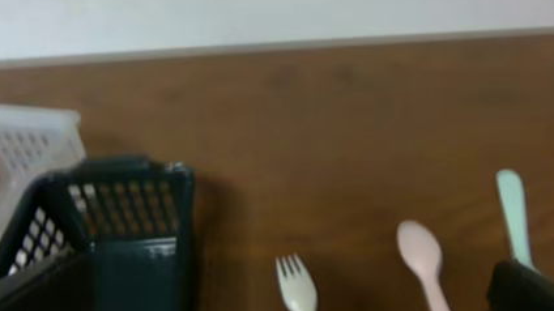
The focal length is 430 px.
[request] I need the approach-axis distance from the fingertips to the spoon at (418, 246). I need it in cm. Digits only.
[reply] 21.2
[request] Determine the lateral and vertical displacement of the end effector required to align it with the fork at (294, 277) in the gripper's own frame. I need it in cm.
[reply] 0.5 right; 17.5 down
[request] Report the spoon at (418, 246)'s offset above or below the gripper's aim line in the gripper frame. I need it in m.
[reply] 0.162 down
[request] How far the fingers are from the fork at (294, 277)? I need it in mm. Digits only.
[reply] 257
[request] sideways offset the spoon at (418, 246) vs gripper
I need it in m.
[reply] 0.110 right
